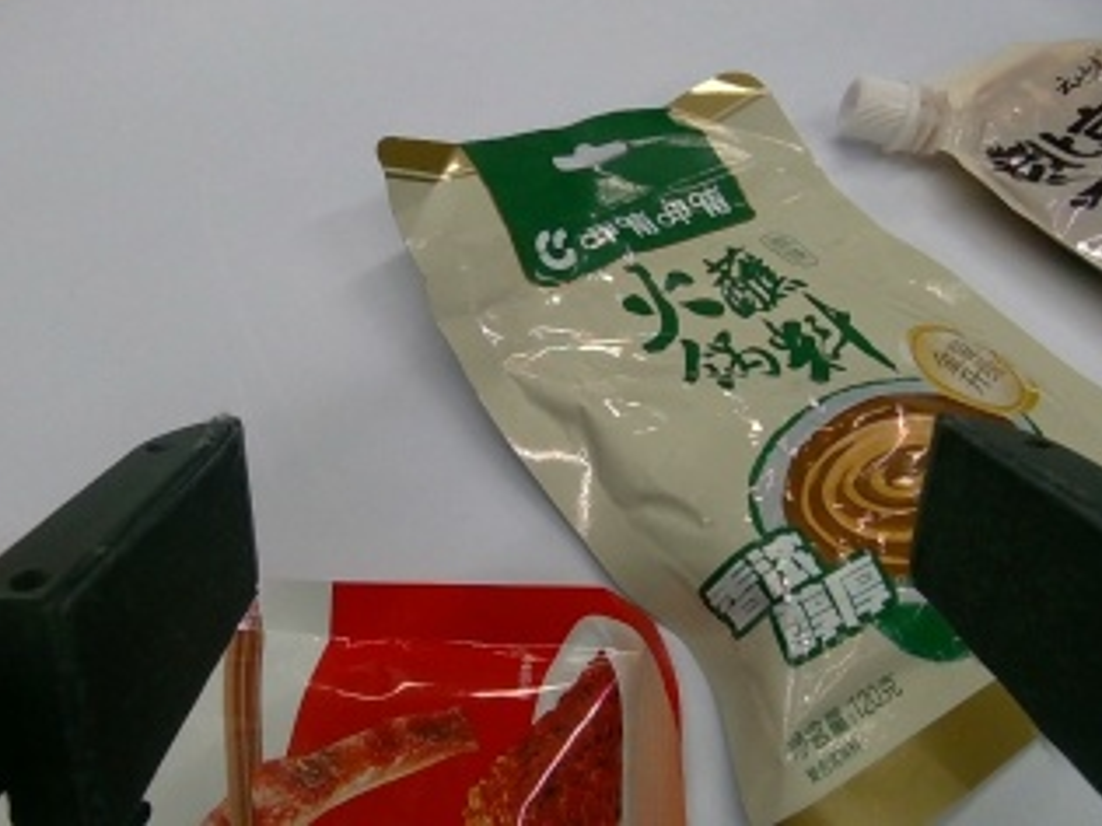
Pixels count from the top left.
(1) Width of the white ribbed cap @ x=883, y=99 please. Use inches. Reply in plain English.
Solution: My estimate is 0.8 inches.
